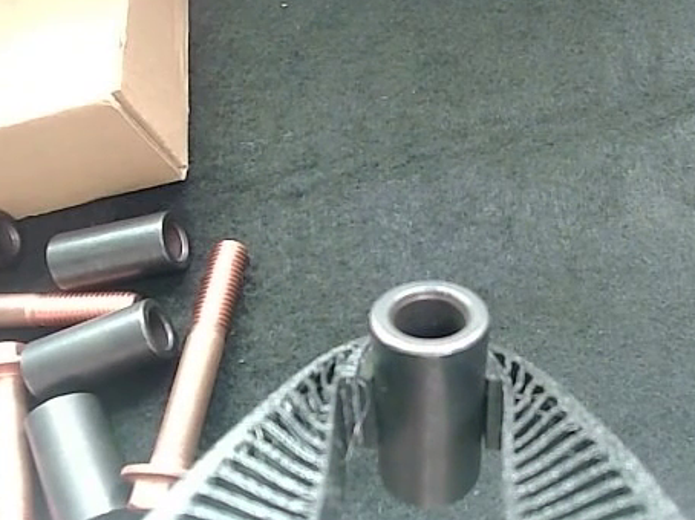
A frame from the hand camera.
> How far away from the viewer does the sleeve at [424, 413] sit? Use centimeters.
11.3 centimetres
> Determine the length of the sleeve at [424, 413]. Use centimeters.
4.1 centimetres
> Not the length, the width: how wide is the sleeve at [424, 413]? Use centimeters.
2.0 centimetres
